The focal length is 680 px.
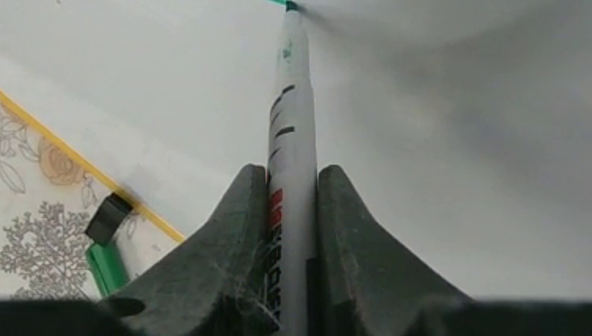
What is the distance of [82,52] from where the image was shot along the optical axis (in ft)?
0.845

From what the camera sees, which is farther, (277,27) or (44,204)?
(44,204)

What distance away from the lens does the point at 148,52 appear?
0.769 feet

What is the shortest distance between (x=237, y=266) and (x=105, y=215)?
243 millimetres

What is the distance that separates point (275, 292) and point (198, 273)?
0.90 inches

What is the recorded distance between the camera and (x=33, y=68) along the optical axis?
0.946 feet

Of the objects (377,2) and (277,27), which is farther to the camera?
(277,27)

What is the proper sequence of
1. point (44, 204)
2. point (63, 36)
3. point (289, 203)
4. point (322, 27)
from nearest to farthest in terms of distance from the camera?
1. point (289, 203)
2. point (322, 27)
3. point (63, 36)
4. point (44, 204)

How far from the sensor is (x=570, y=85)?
0.501 ft

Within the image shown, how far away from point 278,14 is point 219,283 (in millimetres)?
118

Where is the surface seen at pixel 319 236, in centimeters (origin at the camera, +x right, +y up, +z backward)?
(0.4, -1.1, -11.1)

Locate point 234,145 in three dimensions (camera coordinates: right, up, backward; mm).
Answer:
(-22, 9, -249)

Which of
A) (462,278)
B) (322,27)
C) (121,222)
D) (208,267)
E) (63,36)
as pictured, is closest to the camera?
(208,267)

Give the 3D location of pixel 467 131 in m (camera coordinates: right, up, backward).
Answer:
(0.046, 0.010, -0.181)

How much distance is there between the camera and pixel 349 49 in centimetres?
18.2

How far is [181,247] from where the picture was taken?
0.099 metres

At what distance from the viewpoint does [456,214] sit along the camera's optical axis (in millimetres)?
209

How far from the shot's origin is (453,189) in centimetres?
20.2

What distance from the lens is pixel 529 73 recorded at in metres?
0.156

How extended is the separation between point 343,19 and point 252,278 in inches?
3.86

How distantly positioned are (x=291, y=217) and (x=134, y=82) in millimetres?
151

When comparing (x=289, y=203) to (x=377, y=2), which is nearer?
(x=289, y=203)

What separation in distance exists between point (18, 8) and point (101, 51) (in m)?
0.041
